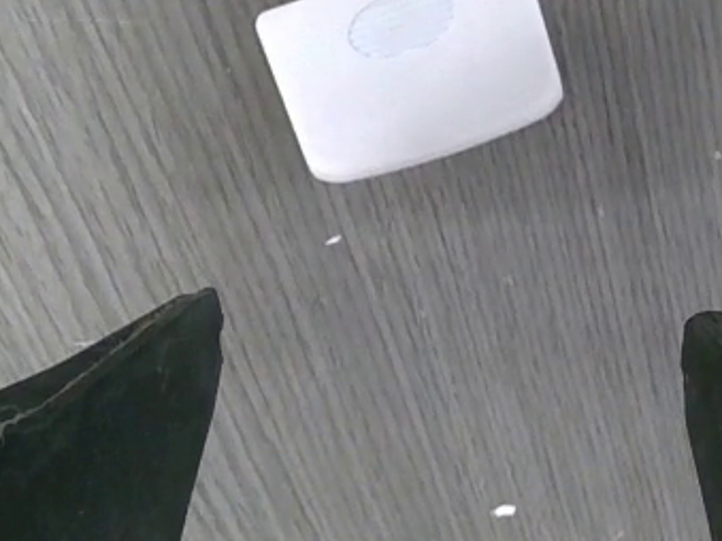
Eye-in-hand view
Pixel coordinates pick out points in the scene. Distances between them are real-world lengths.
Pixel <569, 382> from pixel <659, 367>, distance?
0.020 metres.
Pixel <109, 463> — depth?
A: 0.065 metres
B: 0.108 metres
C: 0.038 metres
B
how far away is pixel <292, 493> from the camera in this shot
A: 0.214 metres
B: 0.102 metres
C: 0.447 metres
A
